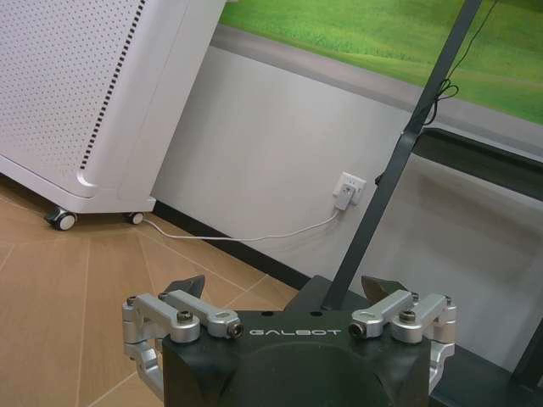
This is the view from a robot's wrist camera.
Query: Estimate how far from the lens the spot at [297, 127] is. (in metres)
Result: ~1.159 m
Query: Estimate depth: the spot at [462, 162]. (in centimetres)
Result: ~87.6 cm
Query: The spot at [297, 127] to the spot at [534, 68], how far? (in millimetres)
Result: ~714 mm
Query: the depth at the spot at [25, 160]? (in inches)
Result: ~33.6 in
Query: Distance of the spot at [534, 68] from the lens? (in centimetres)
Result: ~96.1 cm
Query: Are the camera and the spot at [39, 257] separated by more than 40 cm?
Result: yes
